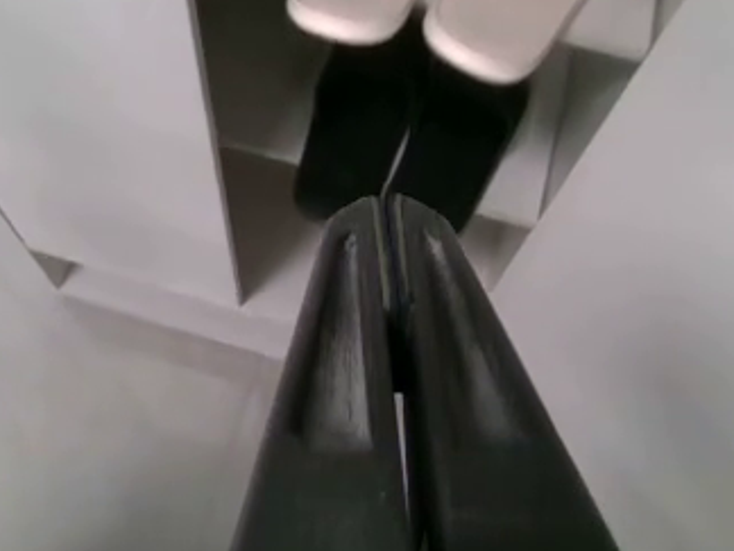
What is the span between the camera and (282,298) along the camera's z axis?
2.929 feet

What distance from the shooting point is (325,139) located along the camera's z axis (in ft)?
2.050

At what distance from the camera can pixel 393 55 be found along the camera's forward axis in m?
0.626

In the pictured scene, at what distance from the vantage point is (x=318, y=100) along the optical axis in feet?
2.118

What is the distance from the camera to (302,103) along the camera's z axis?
679mm

